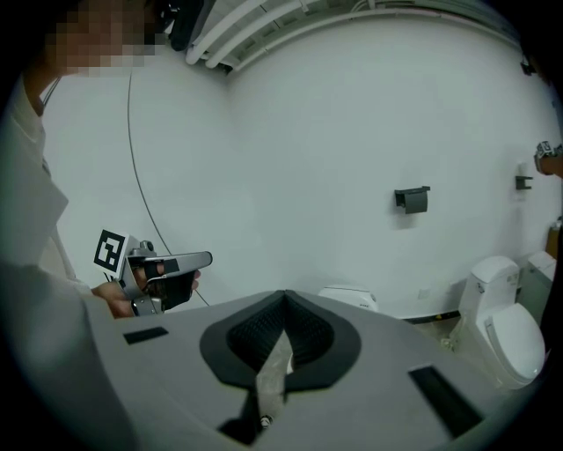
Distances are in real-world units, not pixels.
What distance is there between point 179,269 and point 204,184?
0.77 meters

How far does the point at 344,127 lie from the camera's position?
661mm

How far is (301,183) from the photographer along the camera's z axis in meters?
0.89

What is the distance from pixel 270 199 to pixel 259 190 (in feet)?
0.43

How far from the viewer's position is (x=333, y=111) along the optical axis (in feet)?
2.15

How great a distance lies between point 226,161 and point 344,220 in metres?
0.96

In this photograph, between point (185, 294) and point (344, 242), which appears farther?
point (344, 242)

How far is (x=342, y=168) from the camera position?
2.433 feet

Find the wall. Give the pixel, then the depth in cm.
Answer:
(353, 115), 61.4 cm

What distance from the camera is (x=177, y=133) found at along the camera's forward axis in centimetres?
59.3

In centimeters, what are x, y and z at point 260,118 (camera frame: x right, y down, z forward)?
(-18.4, -86.0, 89.5)

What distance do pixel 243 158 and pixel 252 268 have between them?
37.04 inches

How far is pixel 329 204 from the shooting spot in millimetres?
841

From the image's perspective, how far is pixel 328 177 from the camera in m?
0.80

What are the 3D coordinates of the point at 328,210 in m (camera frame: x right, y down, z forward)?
(0.298, -0.095, 0.854)

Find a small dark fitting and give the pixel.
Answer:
[412, 200]

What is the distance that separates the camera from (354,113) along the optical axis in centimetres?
60.3

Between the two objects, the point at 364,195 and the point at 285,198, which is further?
the point at 285,198

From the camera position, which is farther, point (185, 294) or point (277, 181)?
point (277, 181)
